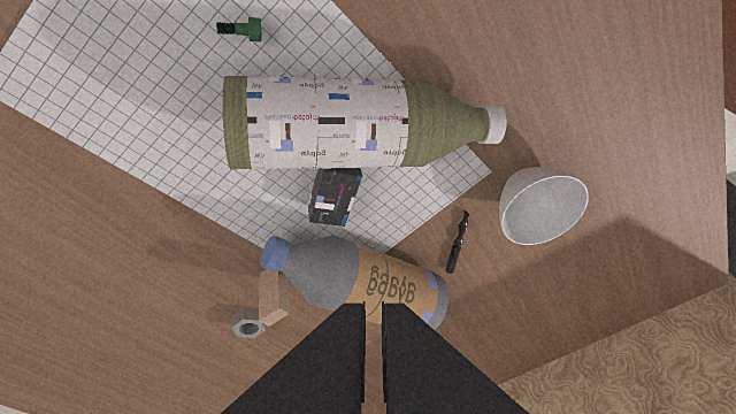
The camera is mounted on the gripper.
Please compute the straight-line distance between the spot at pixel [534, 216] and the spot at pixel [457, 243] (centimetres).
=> 8.2 cm.
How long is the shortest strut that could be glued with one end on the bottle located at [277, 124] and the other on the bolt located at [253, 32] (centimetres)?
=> 2.3 cm.
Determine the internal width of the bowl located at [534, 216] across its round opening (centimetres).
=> 8.0 cm.
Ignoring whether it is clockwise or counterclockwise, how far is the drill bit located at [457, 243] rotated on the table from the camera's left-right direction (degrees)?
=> 85°.
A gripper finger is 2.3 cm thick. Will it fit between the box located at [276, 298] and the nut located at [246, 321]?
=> Yes.
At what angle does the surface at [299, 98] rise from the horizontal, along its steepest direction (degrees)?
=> 59°.
